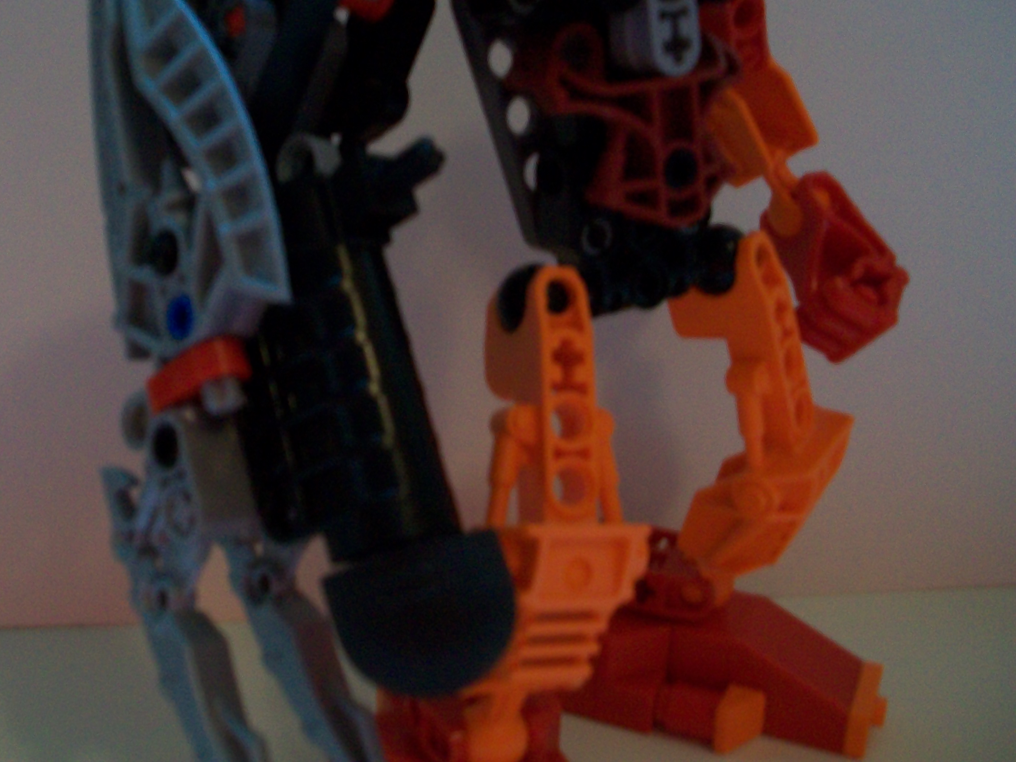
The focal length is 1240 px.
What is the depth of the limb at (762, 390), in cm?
18.4
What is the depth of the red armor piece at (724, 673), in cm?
19.7
